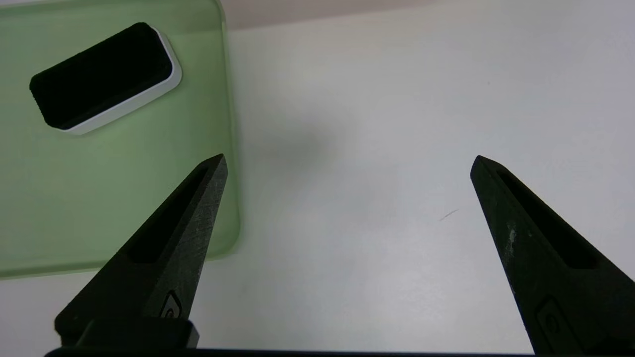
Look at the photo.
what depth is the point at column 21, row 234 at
32.0 centimetres from the camera.
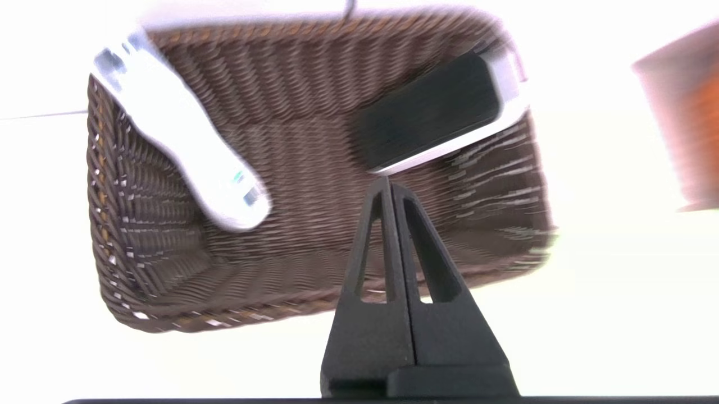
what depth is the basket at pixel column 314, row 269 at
27.1 centimetres from the camera.
